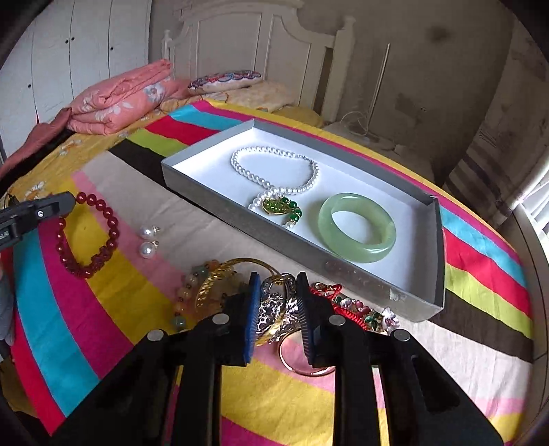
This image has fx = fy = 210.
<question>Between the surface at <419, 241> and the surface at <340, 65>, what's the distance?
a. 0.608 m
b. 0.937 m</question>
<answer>b.</answer>
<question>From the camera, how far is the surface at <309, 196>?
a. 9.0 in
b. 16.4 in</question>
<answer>a.</answer>
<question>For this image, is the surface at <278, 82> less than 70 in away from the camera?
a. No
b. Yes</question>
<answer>b.</answer>
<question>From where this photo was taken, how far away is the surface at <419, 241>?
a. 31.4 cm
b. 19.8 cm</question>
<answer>b.</answer>
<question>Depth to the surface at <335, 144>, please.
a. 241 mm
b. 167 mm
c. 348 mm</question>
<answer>c.</answer>
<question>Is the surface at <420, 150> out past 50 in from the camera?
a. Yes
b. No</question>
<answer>b.</answer>
